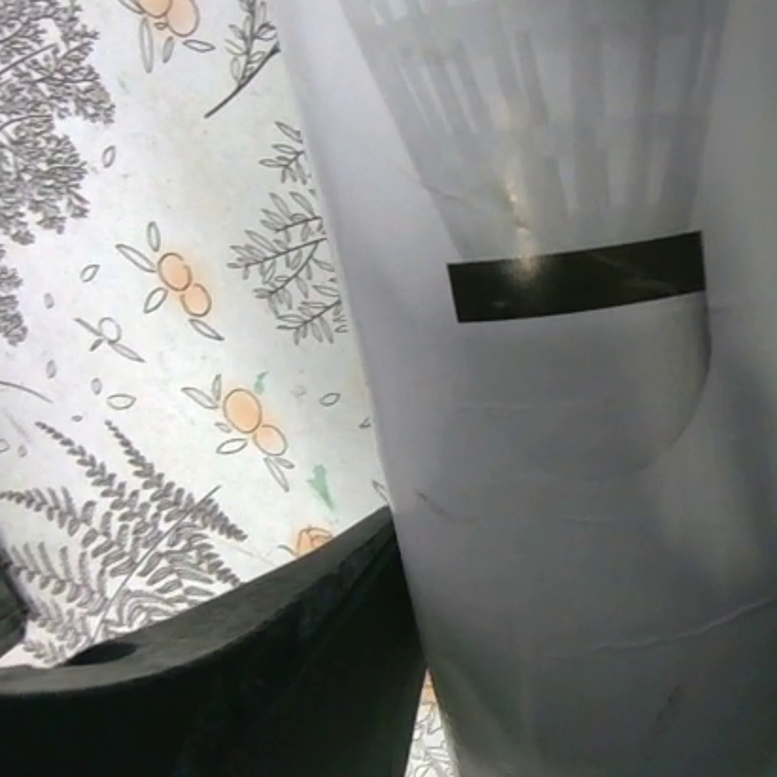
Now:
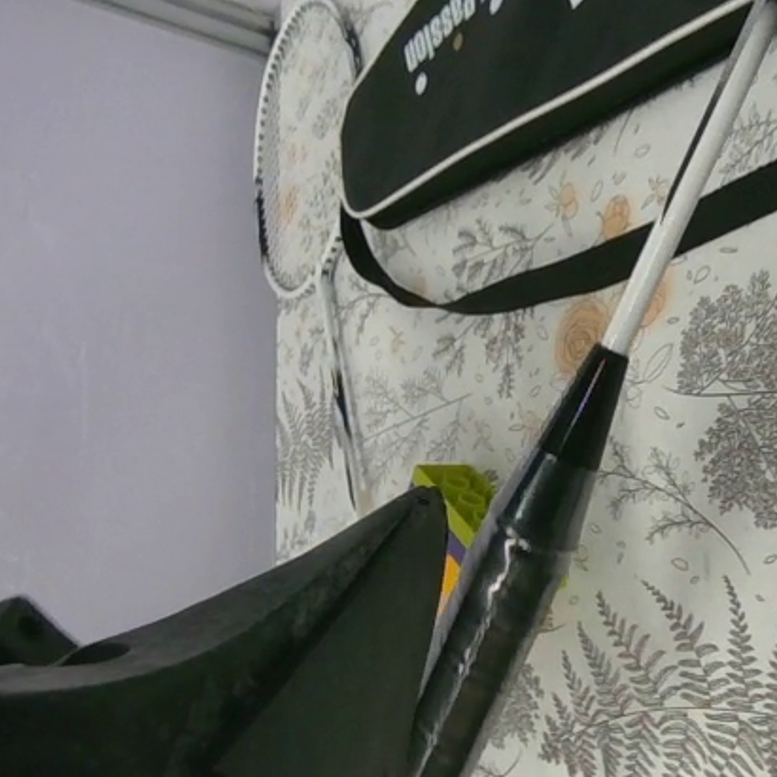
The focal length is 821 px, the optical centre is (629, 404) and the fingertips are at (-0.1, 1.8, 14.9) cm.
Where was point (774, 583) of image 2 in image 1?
[76, 393]
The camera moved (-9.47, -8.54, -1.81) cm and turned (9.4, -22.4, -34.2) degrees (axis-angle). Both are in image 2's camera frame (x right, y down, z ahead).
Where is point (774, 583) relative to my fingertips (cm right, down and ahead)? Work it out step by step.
Match in image 1: (76, 393)
Lens distortion: small
Without the rotation = (76, 393) rotated by (-9.4, 22.4, 34.2) degrees = (496, 338)
Parallax in x = 496 - 774 = -278 px
Pixels from centre = 496 - 629 = -133 px
Depth = (focal length · move right - pixels from centre · move ahead) / parallax = (821 · (-9.47) - (-133) · (-1.81)) / (-278) = (-7774.87 - 240.73) / (-278) = -8015.6 / (-278) = 28.8 cm
Right of the camera = (x - centre x) · depth / focal length = (774 - 629) · 28.8 / 821 = 5.1 cm
Down from the camera = (y - centre y) · depth / focal length = (583 - 404) · 28.8 / 821 = 6.3 cm
Offset = (right, down, depth) - fingertips = (5.1, 6.3, 28.8) - (-0.1, 1.8, 14.9) = (5.2, 4.5, 13.9) cm
If I closed now, would that point be between the fingertips? no
